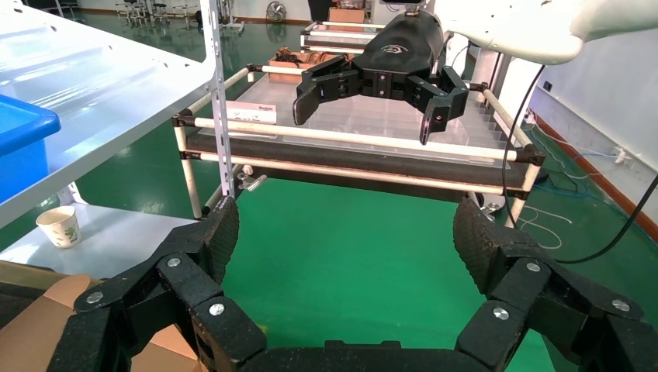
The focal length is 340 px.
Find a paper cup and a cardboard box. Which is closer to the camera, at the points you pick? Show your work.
Paper cup: pixel (58, 220), depth ≈ 77.9 cm
Cardboard box: pixel (30, 335), depth ≈ 39.8 cm
Compare the depths: 39.8 < 77.9
Answer: cardboard box
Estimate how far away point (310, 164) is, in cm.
108.5
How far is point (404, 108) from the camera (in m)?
1.316
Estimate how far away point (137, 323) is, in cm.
9.7
